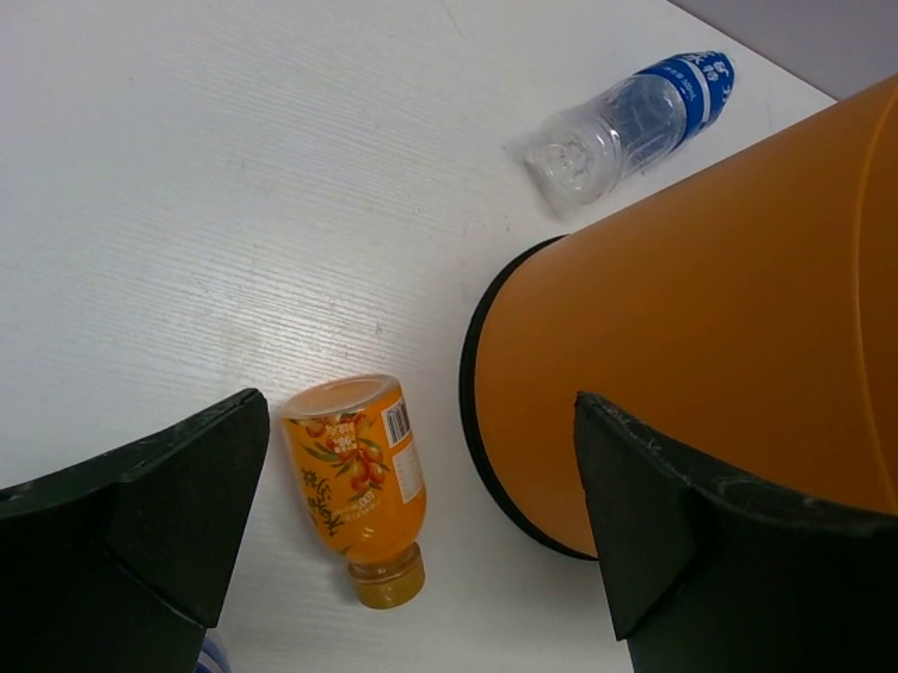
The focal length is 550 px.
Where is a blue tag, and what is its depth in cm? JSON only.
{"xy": [703, 76], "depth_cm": 39.0}
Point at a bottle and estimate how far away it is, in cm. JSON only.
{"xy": [347, 426], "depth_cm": 25.2}
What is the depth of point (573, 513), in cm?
28.6
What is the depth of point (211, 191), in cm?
31.4
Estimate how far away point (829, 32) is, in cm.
48.2
